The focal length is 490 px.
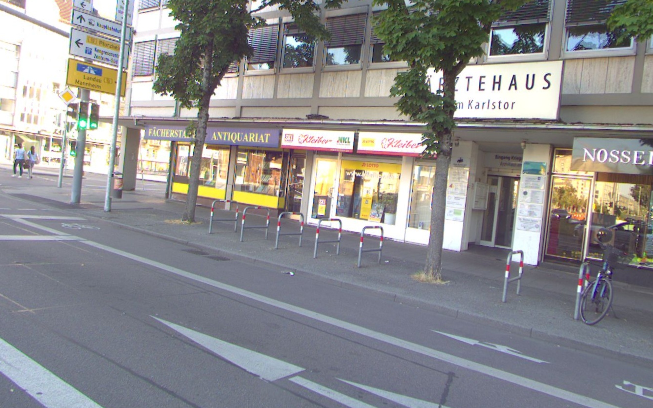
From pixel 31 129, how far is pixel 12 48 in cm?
907

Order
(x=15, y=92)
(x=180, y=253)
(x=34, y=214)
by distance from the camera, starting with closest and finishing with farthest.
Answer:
(x=180, y=253)
(x=34, y=214)
(x=15, y=92)

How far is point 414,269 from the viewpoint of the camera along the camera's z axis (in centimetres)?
1022

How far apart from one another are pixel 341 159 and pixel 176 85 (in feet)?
18.9

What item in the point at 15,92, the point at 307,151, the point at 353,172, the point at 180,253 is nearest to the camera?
the point at 180,253

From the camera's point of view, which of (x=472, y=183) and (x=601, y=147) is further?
(x=472, y=183)

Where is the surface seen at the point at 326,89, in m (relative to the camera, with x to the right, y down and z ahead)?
(0.00, -3.64, 15.92)

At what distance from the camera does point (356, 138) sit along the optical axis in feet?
49.8

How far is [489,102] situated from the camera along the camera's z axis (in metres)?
11.2

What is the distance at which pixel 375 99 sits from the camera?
14821mm

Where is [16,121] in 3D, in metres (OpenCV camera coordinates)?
(-34.69, -8.89, 53.27)

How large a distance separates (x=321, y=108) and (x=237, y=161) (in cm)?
411

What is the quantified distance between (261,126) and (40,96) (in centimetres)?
5152

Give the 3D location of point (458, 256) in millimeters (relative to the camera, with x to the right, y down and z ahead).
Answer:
(3371, 1288, 12532)

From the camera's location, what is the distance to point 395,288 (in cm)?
823

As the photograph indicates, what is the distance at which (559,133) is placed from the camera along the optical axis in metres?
10.4

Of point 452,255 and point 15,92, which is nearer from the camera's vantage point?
point 452,255

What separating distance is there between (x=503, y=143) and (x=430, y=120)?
5.08 metres

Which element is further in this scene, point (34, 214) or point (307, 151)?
point (307, 151)

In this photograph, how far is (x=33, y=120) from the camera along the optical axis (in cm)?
5487

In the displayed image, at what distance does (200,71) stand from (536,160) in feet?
34.3

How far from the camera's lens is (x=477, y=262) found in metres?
11.9

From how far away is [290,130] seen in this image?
1464 cm
